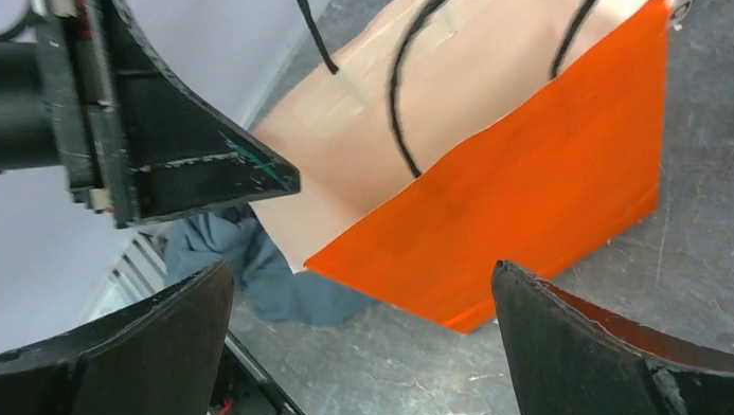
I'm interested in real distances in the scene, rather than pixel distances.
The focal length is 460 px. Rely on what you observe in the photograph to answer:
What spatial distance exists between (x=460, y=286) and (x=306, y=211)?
137 mm

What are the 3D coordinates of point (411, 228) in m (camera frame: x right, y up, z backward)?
(0.025, -0.011, -0.252)

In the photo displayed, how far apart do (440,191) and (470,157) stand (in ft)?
0.078

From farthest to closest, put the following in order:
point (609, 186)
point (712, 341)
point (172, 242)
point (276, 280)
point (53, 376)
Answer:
point (172, 242) → point (276, 280) → point (712, 341) → point (609, 186) → point (53, 376)

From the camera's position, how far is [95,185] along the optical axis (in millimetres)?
197

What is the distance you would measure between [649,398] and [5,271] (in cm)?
79.2

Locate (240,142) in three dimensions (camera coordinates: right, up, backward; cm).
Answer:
(-5.9, 3.0, -21.5)

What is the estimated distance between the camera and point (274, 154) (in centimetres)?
22.7

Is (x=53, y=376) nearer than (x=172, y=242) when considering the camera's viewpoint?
Yes

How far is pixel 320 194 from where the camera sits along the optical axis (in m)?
0.293

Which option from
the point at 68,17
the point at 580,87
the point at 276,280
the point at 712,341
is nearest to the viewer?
the point at 68,17

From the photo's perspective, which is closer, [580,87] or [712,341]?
[580,87]

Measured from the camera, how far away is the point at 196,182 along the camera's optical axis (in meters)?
0.210

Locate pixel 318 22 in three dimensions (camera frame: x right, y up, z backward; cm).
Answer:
(-7.4, 28.3, -70.6)

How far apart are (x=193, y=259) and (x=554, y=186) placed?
41.0 centimetres

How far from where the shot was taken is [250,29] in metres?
0.731

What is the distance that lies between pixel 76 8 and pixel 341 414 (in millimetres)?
439

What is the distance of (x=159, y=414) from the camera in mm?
95

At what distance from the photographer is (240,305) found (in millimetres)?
602

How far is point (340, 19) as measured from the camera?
26.98 inches

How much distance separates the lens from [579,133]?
0.253 metres

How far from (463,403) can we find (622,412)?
0.396 meters

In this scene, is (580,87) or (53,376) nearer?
(53,376)
